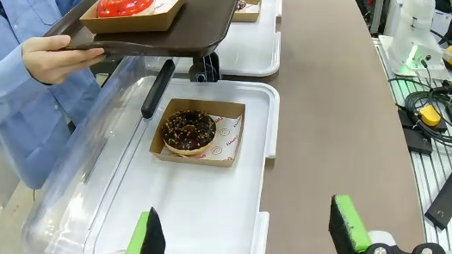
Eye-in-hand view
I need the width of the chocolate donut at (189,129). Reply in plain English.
Just about 9.3 centimeters.

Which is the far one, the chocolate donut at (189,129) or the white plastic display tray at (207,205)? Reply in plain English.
The chocolate donut is further away.

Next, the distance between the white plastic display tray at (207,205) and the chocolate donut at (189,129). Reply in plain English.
It's about 14.6 centimeters.

